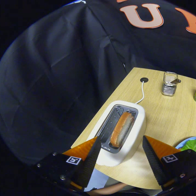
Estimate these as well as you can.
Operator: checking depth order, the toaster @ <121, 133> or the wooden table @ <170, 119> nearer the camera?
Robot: toaster
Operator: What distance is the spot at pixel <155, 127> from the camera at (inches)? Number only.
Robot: 11.8
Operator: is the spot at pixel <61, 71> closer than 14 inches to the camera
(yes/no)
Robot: No
